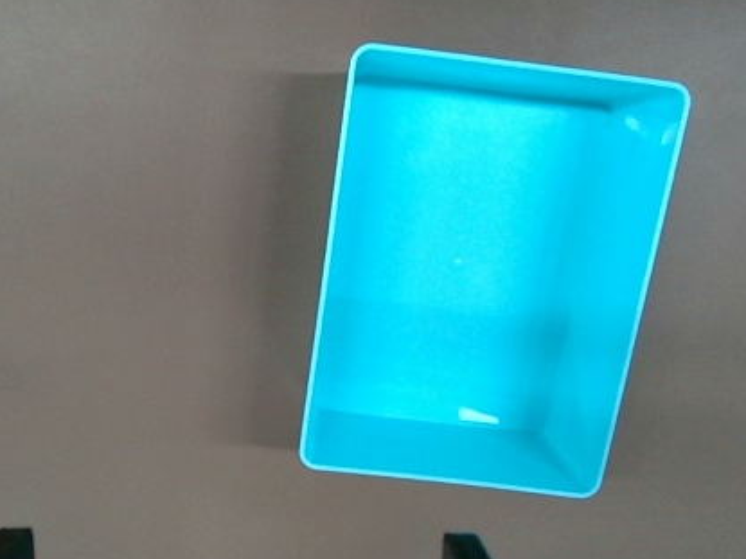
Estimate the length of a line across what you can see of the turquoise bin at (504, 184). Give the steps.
True span ≈ 25.2 cm
Edges: (326, 253), (644, 295)
Apparent span = √((644 − 326)² + (295 − 253)²) = 321 px
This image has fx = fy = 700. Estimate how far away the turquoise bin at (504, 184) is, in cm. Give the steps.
Distance from the camera = focal length × true span / apparent span = 700 × 25.2 / 321 = 55.0 cm
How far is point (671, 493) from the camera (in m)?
0.657
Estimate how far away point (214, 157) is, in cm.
59.4
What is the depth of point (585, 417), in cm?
56.8
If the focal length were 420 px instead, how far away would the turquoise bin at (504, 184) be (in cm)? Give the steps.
Distance from the camera = focal length × true span / apparent span = 420 × 25.2 / 321 = 33.0 cm
